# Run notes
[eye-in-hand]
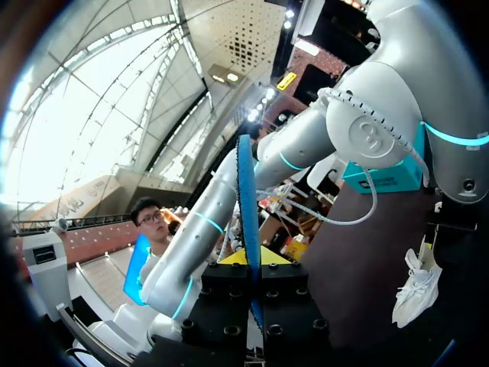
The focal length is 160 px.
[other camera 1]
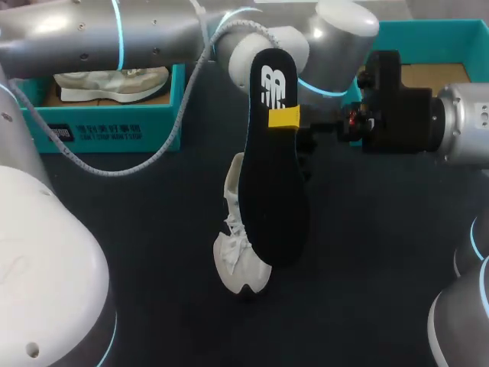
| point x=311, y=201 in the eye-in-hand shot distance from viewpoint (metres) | 2.37 |
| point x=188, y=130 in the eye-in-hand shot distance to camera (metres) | 5.60 |
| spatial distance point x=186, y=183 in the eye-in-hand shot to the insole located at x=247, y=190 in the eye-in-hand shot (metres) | 7.33 |
